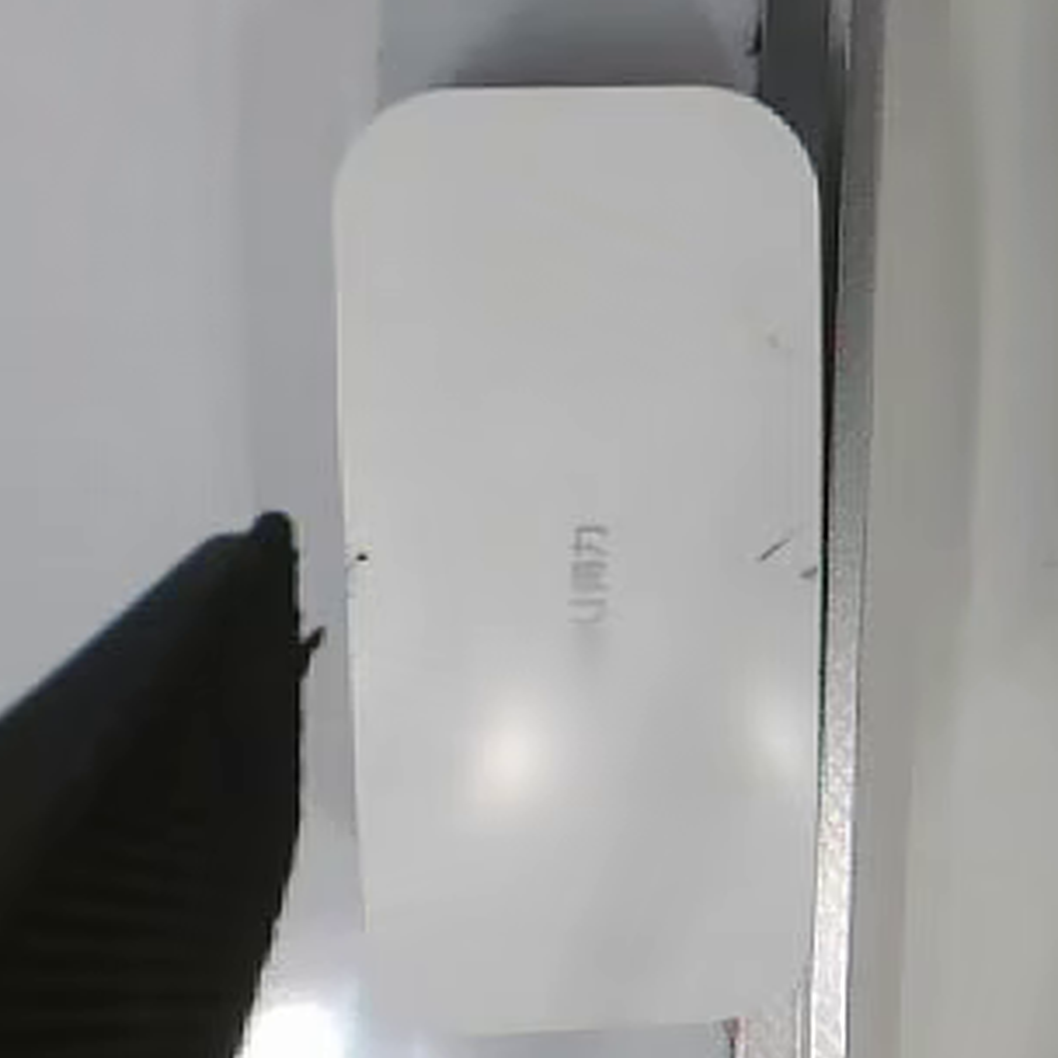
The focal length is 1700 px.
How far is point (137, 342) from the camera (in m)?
0.243
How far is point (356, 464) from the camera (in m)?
0.232
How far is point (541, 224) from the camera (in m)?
0.228
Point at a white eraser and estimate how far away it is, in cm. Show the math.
Pixel: (579, 269)
Endpoints: (574, 93), (590, 1026)
Span in pixels = √((590 - 574)² + (1026 - 93)²) = 933 px
Real span ≈ 13.4 cm
Depth = focal length × real span / span in pixels = 1700 × 13.4 / 933 = 24.4 cm
